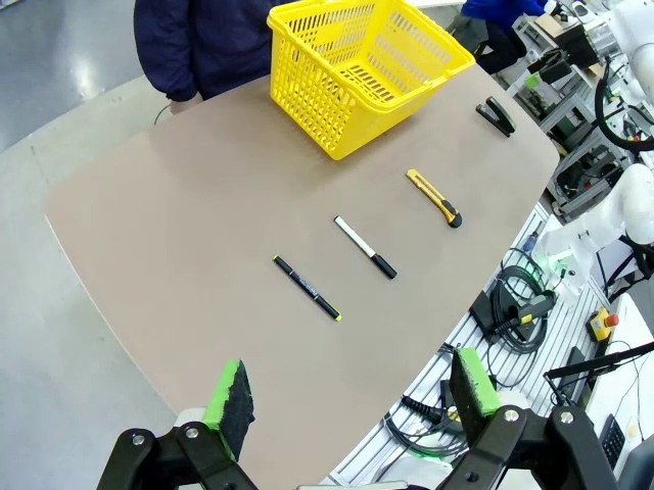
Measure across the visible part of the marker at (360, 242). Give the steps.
True size: about 13.5 cm
Opposite edges: (335, 217), (394, 276)
Size in pixels = sqrt((394 - 335)^2 + (276 - 217)^2) = 83 px
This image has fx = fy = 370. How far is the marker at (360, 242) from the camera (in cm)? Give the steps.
Distance = focal length * true size / size in pixels = 370 * 13.5 / 83 = 60.2 cm
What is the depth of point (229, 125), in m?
0.612
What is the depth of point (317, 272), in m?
0.561
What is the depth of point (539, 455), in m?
0.085
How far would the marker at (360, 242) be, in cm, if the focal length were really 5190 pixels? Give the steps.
Distance = focal length * true size / size in pixels = 5190 * 13.5 / 83 = 844.2 cm
